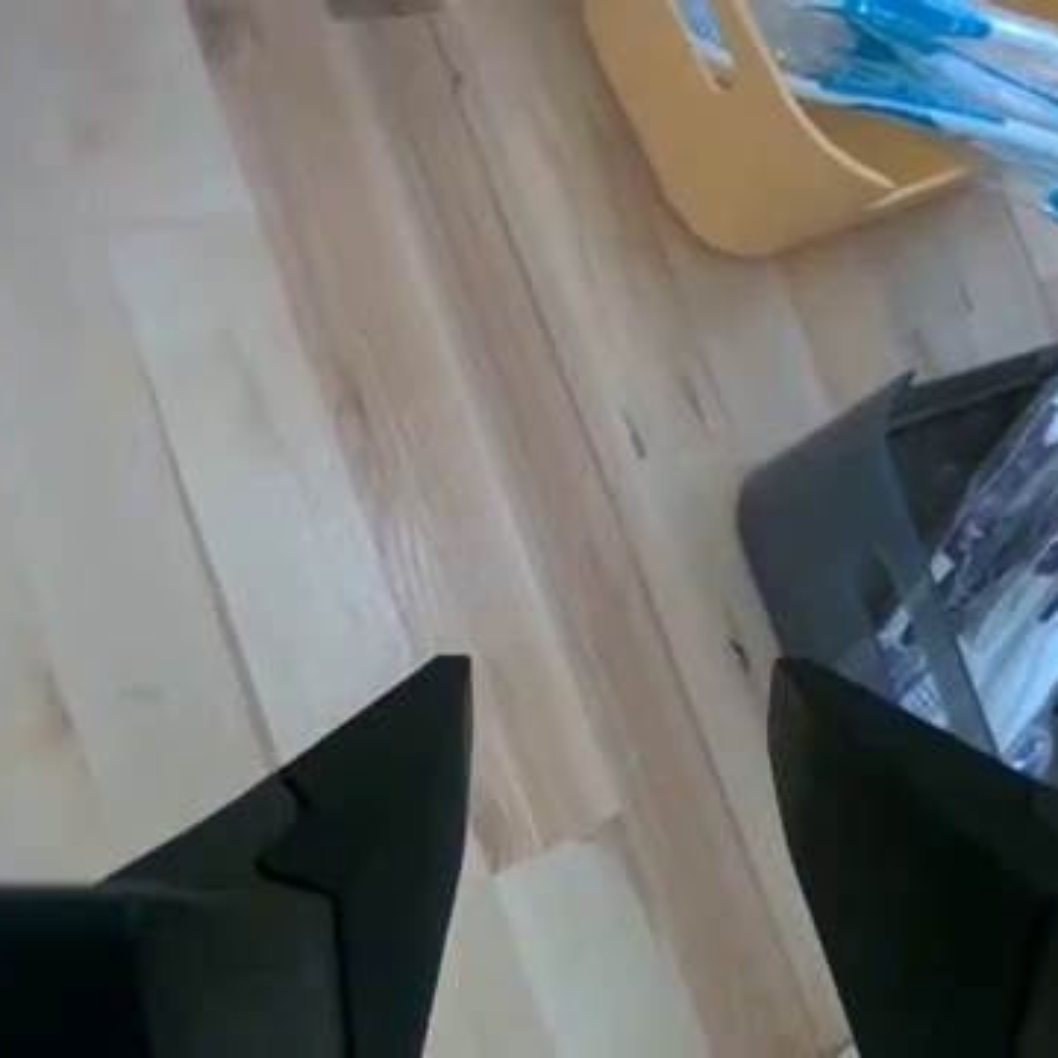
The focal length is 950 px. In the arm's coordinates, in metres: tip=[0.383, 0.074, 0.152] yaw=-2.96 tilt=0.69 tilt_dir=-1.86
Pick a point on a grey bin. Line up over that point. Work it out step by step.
Grey bin: at (839, 548)
Going straight down, the gripper lands at: (361, 739)
Error right in the image ≈ 0.127 m
Error up in the image ≈ 0.054 m
Image right, in the arm's axes = (cos(yaw), sin(yaw)) = (cos(-2.96), sin(-2.96)) = (-0.984, -0.181)
Image up, in the arm's axes = (-sin(yaw), cos(yaw)) = (0.181, -0.984)
Move = error right × image right + error up × image up = 0.127 × (-0.984, -0.181) + 0.054 × (0.181, -0.984) = (-0.115, -0.076) m
Target = tip + move = (0.383, 0.074) + (-0.115, -0.076) = (0.268, -0.002) m
Distance to move = √((-0.115)² + (-0.076)²) = 0.138 m
Lined up before the move (within 0.02 m)? 0.138 ≥ 0.02, so no
